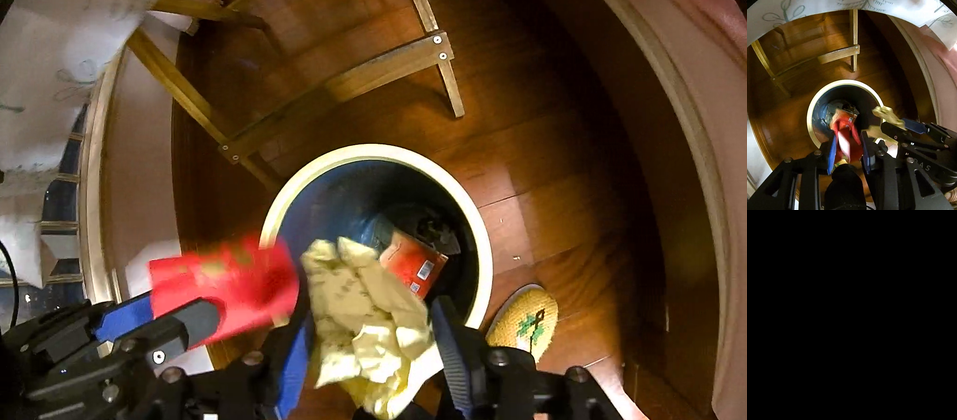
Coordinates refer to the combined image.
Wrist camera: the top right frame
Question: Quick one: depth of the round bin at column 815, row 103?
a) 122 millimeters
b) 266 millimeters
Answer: b

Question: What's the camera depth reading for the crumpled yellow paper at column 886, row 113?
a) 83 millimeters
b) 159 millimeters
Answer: b

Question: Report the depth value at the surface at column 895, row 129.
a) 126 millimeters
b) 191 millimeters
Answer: a

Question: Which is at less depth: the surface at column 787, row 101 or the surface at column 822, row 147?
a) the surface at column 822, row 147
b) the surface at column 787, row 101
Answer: a

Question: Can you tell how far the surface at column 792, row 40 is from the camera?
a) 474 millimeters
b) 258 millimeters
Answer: a

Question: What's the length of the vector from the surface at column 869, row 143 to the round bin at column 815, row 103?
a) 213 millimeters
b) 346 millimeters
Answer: a

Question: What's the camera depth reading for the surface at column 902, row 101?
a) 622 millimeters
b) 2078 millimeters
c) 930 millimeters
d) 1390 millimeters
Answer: a

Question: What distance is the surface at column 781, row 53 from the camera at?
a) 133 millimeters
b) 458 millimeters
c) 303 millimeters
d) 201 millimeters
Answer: b

